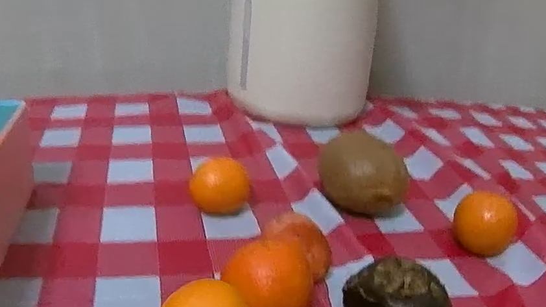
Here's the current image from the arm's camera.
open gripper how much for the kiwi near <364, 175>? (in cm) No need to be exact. 6
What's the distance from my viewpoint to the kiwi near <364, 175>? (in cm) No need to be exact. 26
